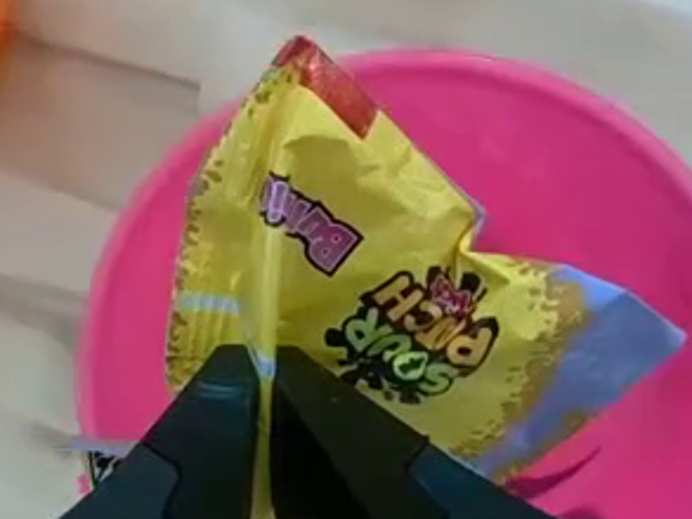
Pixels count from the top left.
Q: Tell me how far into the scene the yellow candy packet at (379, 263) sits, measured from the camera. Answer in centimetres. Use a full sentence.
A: The camera sees the yellow candy packet at (379, 263) at a depth of 10.7 centimeters.
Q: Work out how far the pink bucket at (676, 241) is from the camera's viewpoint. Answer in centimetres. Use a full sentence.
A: Looking through the camera, the pink bucket at (676, 241) is about 18.4 centimeters away.
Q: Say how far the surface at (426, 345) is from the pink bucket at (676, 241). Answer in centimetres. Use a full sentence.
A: The distance separating the surface at (426, 345) and the pink bucket at (676, 241) is roughly 9.4 centimeters.
